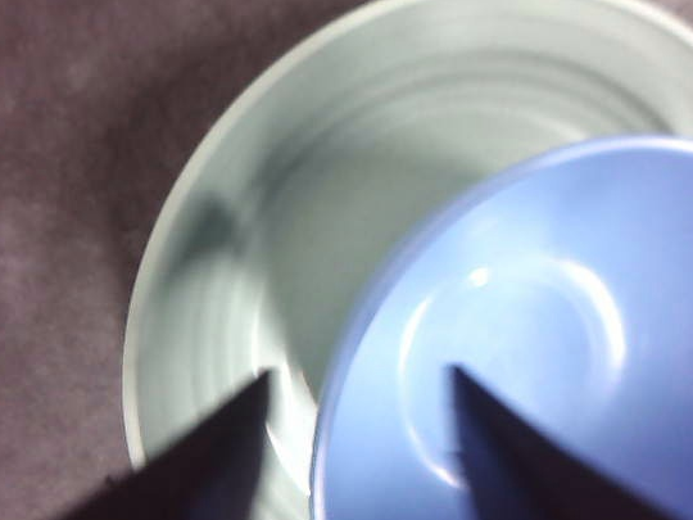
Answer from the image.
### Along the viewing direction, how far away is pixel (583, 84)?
16.7 cm.

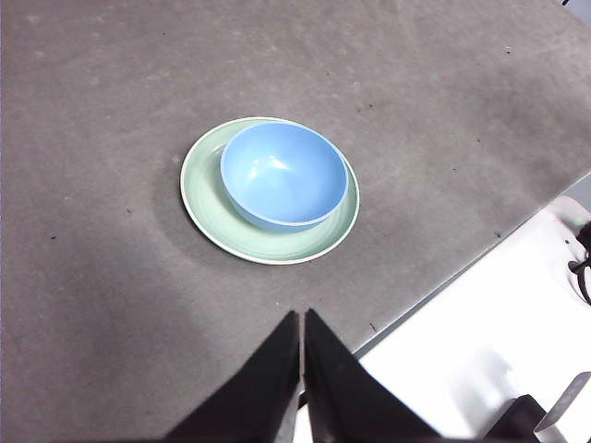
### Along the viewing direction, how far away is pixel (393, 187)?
53.2 cm.

